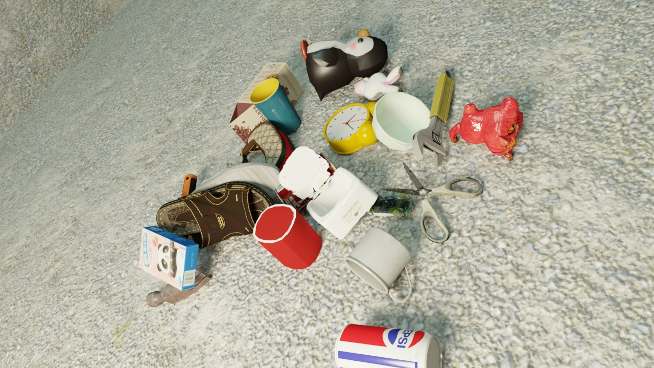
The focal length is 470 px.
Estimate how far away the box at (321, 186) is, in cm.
84.3
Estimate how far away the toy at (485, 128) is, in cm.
79.2
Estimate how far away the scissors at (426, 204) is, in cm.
77.6
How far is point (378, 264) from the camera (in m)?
0.688
